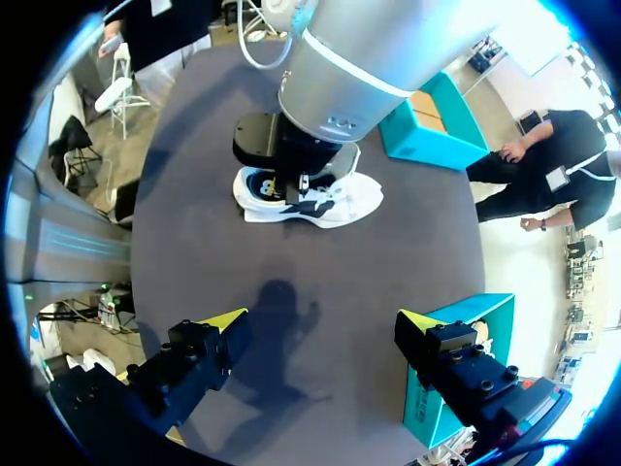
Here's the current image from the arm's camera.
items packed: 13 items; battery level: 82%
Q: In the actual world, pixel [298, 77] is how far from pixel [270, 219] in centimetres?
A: 30.0
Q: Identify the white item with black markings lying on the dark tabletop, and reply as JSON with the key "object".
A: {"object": "shoe"}
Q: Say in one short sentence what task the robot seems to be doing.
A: The robot seems to be handling a shoe on a table.
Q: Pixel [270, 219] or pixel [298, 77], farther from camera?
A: pixel [270, 219]
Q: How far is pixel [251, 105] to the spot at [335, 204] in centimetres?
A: 36.4
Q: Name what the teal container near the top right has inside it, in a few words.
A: Brown box-like items
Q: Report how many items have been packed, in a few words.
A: 13 items
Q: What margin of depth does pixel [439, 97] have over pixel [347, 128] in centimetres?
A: 40.0
